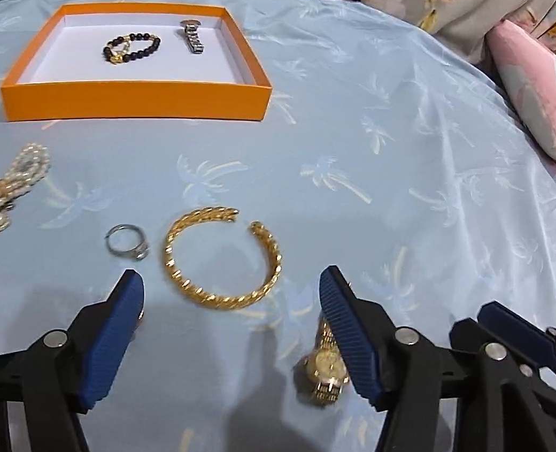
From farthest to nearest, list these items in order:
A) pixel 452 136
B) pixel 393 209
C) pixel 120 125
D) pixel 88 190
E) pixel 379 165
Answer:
1. pixel 452 136
2. pixel 379 165
3. pixel 393 209
4. pixel 120 125
5. pixel 88 190

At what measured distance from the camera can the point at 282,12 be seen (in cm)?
37.6

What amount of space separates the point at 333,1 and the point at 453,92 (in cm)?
26.2

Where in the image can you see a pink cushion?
(550, 106)

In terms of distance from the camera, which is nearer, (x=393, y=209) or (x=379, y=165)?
(x=393, y=209)

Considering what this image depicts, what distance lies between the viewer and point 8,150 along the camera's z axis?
16.0cm

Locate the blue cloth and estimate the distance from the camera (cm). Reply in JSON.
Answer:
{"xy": [390, 159], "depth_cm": 27.3}

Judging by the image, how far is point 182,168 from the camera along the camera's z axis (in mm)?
196

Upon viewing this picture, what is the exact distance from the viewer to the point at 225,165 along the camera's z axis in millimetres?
210

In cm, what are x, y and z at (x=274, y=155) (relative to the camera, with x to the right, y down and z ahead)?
(-0.2, -5.0, 23.0)

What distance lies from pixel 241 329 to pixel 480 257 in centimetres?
19.7

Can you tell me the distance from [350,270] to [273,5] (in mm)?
374

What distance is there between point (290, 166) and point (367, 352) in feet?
0.541

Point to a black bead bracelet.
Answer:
(129, 48)

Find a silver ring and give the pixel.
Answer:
(128, 243)

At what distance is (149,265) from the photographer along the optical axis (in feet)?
0.496

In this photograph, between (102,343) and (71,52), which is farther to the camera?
(71,52)

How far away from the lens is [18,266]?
4.87 inches

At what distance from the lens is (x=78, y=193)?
161mm

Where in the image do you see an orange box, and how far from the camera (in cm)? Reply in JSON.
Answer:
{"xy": [133, 100], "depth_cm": 20.0}

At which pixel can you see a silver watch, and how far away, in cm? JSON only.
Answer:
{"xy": [192, 37], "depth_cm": 30.3}

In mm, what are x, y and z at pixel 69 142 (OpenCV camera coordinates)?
(-137, -53, 181)

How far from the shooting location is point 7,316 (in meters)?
0.108
